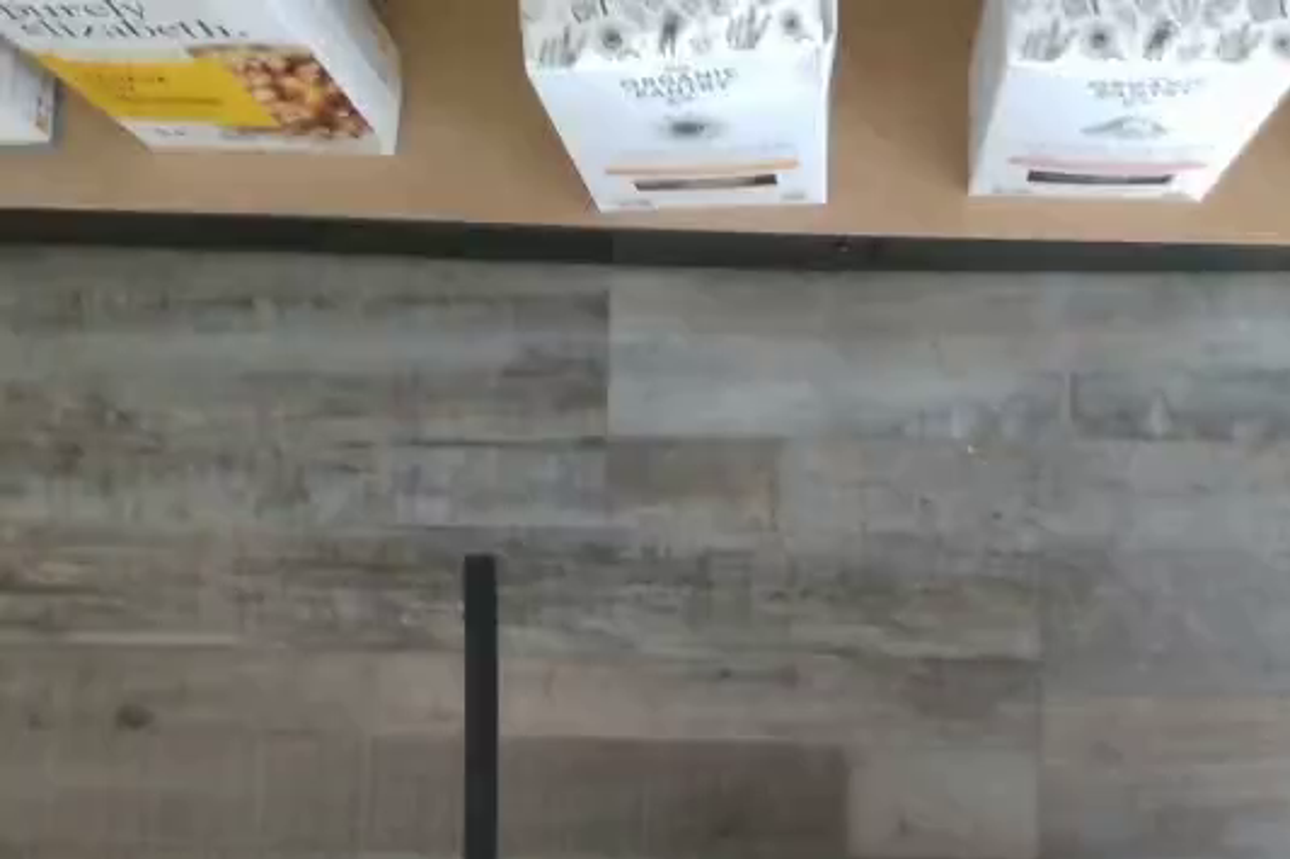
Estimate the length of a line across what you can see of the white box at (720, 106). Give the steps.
True span ≈ 12.2 cm
Opposite edges: (543, 106), (828, 106)
Span in the image = 828 - 543 = 285 px
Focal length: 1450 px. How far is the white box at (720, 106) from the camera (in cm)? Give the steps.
Depth = focal length · true span / span in the image = 1450 · 12.2 / 285 = 62.1 cm
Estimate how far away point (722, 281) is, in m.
0.84
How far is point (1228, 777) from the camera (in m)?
0.81
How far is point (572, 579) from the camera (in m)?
0.83
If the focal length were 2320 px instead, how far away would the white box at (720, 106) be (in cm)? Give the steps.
Depth = focal length · true span / span in the image = 2320 · 12.2 / 285 = 99.3 cm
